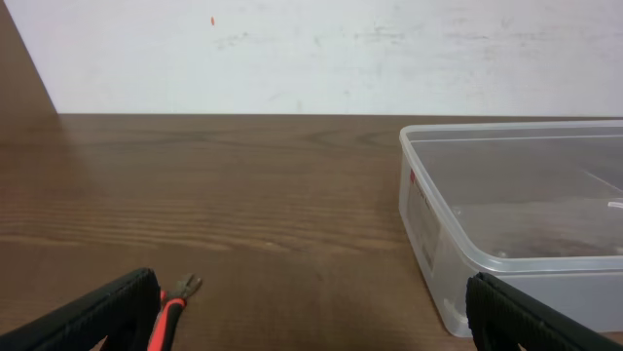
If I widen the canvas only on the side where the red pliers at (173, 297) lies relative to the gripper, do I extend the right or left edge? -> left
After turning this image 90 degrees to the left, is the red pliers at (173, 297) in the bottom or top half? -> bottom
